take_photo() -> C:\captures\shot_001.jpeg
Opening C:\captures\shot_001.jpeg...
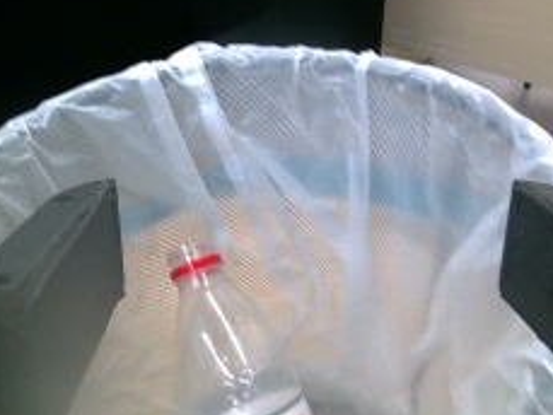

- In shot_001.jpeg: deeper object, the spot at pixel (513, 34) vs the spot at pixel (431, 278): The spot at pixel (513, 34)
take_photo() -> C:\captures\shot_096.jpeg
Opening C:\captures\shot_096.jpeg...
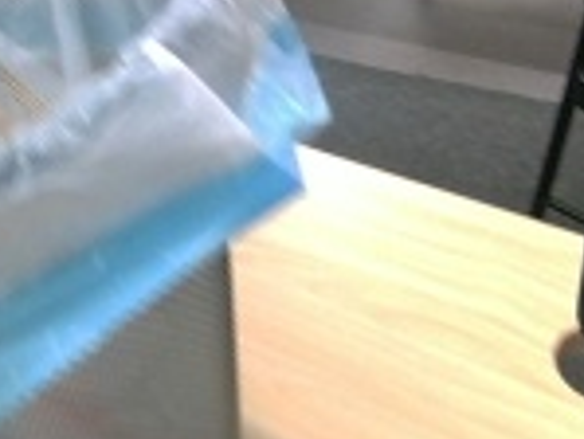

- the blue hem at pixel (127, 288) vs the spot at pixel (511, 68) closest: The blue hem at pixel (127, 288)
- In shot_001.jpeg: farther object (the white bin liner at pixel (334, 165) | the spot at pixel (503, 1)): The spot at pixel (503, 1)
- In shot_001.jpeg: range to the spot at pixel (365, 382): 36.0 centimeters
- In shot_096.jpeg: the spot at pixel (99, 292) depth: 18.1 centimeters
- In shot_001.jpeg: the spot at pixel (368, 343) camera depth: 33.6 centimeters
